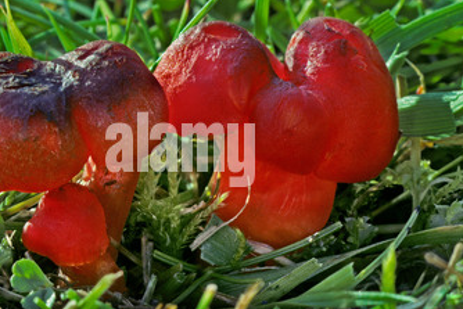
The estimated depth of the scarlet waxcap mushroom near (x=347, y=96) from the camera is 17.2 cm.
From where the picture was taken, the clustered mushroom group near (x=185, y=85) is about 17.1 cm away.
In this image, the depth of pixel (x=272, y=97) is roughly 17.0 cm.
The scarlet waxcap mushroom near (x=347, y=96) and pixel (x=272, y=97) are 1.2 cm apart.
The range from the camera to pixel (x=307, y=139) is 16.9 cm.
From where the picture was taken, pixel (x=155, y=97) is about 16.6 cm away.
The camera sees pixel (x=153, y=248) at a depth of 18.7 cm.
